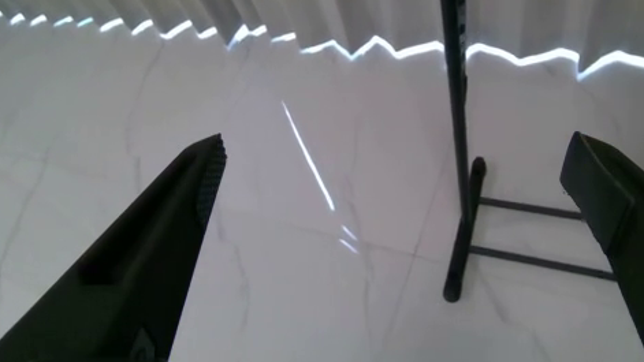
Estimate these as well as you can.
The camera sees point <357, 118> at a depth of 1.4 metres.
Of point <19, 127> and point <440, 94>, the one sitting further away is point <19, 127>.
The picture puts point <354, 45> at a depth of 1.5 metres.
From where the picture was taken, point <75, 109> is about 1.8 metres away.
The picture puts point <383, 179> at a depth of 1.2 metres.
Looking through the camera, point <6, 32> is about 2.2 metres away.
